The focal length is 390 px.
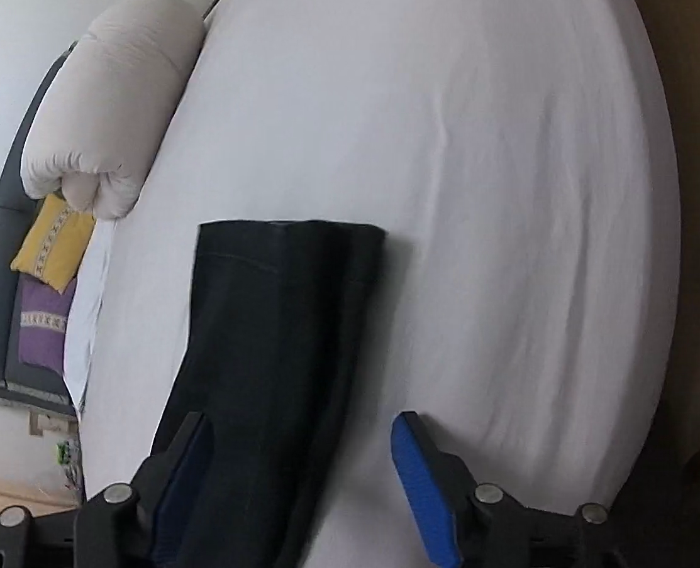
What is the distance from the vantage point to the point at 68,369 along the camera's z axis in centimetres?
121.7

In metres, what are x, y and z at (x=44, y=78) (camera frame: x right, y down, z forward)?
(-1.552, -1.163, 1.361)

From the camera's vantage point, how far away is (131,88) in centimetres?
70.2

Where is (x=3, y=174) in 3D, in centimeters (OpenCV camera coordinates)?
(-162.6, -58.8, 125.3)

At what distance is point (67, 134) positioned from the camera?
670 millimetres

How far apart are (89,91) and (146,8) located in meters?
0.27

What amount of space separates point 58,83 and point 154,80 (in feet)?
0.95

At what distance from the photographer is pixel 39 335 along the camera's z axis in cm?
125.9

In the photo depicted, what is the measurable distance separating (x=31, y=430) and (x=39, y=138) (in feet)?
5.55

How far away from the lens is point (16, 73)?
1267 millimetres

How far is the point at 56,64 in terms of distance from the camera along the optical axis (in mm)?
1351

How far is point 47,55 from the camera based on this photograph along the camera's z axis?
4.482ft

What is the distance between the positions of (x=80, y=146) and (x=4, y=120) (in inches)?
56.79

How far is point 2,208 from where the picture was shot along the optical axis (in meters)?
1.27

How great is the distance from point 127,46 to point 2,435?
2073 millimetres

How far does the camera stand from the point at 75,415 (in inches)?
59.96

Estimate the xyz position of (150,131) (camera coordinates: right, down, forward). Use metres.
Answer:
(-0.435, -0.356, 0.741)
